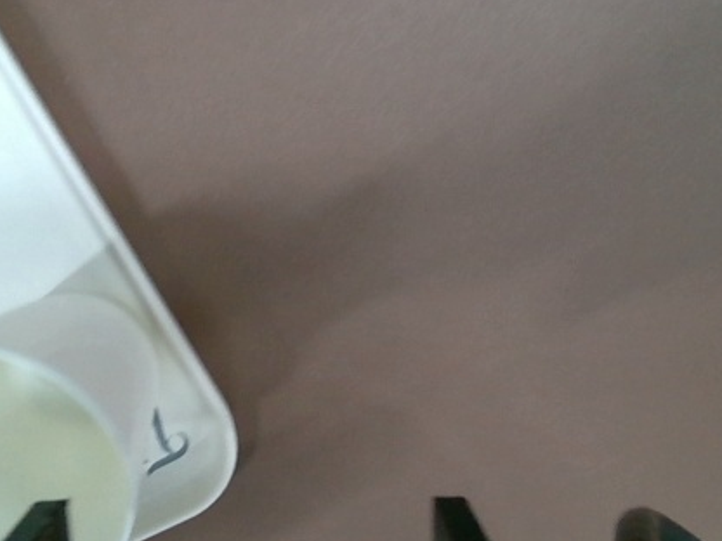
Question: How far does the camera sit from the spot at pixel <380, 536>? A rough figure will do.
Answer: 27 cm

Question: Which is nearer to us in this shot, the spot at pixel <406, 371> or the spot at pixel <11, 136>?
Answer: the spot at pixel <11, 136>

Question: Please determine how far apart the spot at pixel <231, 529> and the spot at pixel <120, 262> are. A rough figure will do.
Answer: 12 cm

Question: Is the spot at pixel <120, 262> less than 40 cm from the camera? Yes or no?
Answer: yes

